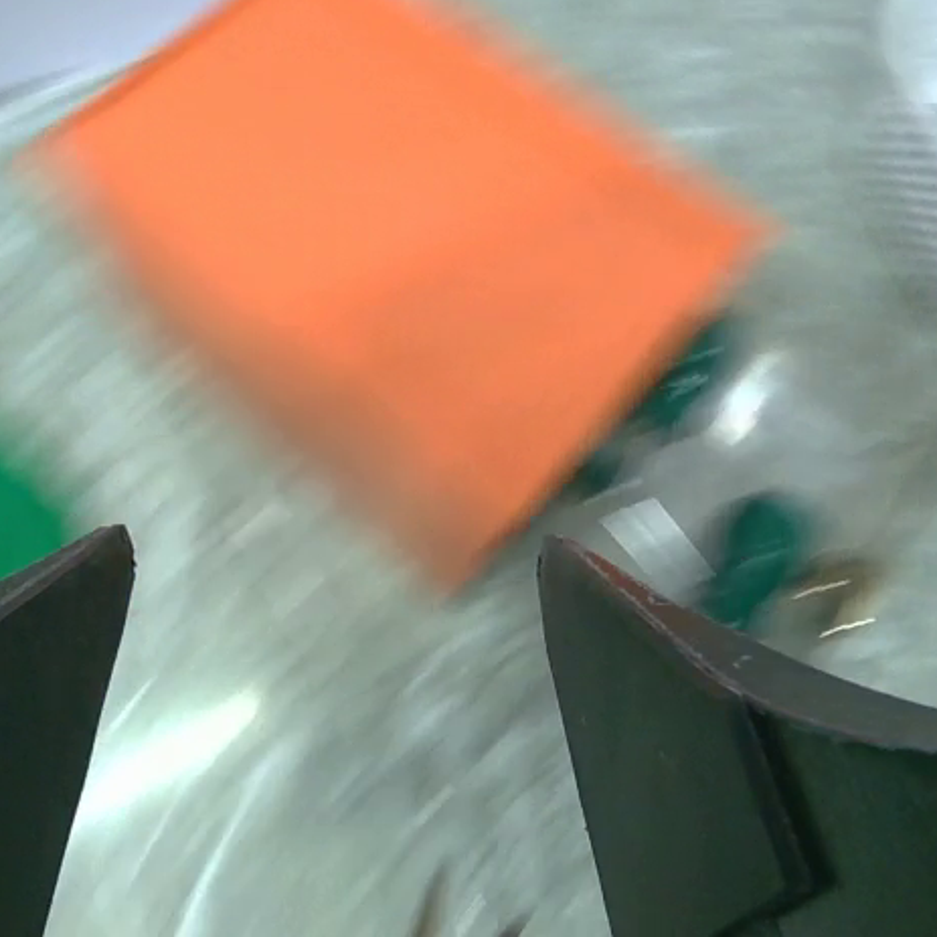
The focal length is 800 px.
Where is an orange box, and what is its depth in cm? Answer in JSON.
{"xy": [419, 247], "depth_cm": 29.4}
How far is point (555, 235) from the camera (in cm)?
29.8
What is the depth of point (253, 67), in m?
0.320
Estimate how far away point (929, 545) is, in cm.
41.4
